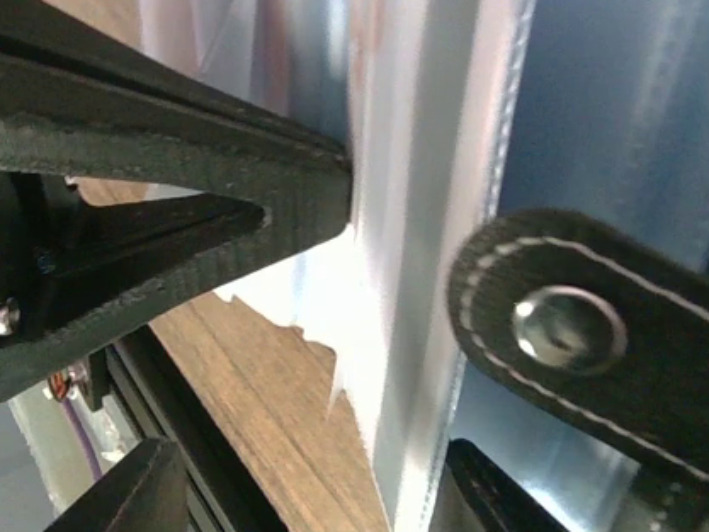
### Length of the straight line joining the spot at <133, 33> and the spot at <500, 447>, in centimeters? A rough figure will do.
16 cm.

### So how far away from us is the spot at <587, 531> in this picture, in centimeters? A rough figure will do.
10 cm.

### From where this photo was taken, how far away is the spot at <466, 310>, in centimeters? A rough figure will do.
7 cm.

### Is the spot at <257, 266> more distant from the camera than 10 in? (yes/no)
No.

